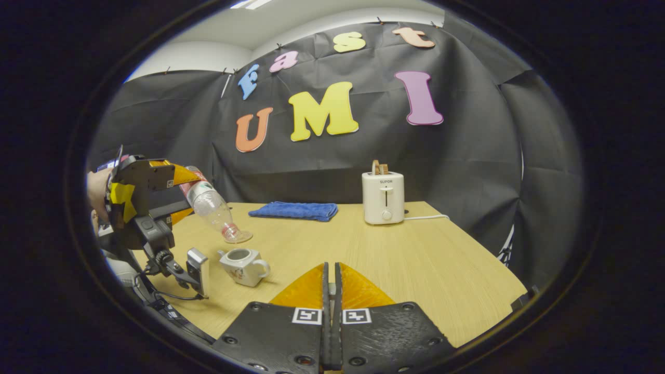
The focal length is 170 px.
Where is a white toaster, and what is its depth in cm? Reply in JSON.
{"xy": [382, 185], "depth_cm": 45.3}
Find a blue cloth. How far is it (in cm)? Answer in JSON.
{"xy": [308, 211], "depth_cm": 61.6}
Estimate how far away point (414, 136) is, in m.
0.571
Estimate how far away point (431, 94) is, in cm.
47.7
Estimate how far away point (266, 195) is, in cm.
89.9
